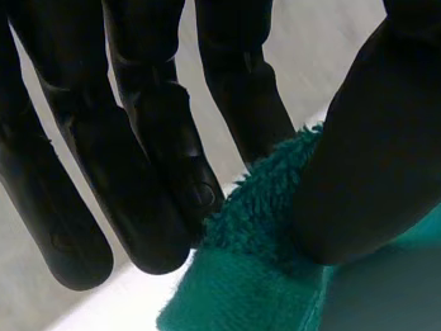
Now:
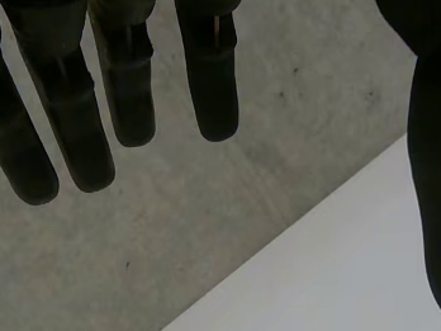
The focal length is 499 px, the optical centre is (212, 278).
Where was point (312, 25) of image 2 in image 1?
out of view
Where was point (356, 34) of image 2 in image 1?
out of view
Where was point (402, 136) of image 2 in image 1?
hidden
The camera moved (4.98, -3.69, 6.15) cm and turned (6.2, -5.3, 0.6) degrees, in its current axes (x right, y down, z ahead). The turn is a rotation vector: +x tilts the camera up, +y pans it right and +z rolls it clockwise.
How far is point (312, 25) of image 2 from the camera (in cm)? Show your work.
In image 1: out of view, so can't triangulate
Estimated depth ~ 67.1 cm
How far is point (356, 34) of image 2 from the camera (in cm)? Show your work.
In image 1: out of view, so can't triangulate
Estimated depth ~ 68.7 cm
